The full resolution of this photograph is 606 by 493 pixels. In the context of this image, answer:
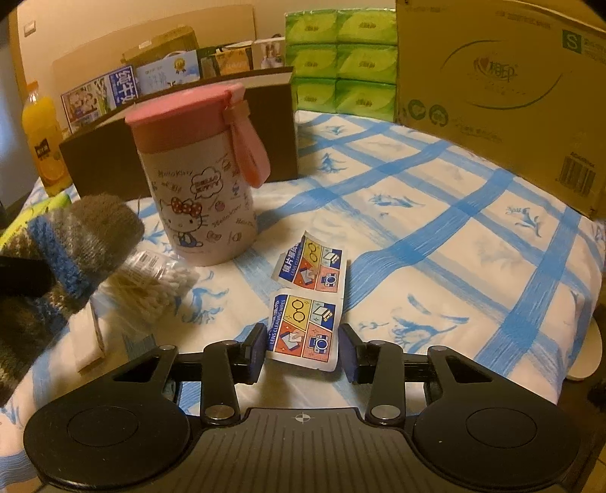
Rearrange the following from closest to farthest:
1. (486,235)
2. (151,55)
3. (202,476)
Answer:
(202,476) < (486,235) < (151,55)

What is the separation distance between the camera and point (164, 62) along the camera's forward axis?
0.695 m

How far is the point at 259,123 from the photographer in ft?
0.916

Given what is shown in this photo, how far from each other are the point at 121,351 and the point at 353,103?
0.579 metres

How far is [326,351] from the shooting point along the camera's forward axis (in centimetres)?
14.7

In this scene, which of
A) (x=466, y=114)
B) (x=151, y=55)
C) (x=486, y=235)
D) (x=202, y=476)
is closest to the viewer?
(x=202, y=476)

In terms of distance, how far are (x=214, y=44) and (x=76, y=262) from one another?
76.24 inches

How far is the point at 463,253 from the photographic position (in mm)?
221

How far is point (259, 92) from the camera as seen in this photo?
255 mm

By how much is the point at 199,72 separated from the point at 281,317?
90.1 centimetres

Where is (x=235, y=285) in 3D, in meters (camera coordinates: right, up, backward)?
(-0.052, -0.019, -0.216)

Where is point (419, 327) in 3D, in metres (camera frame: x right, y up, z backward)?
(0.078, -0.044, -0.175)

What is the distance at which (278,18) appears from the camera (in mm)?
1242

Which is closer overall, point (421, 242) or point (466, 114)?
point (421, 242)

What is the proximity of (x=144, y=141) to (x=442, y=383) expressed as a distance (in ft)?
0.702

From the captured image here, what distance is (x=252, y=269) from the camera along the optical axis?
8.94 inches

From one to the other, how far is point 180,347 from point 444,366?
16.5 centimetres

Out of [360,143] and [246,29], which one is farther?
[246,29]

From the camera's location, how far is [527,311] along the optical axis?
165 mm

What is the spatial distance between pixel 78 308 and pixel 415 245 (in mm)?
251

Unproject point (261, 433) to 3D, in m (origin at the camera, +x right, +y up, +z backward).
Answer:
(-0.009, -0.039, -0.055)

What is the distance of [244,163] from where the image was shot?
19.9 cm
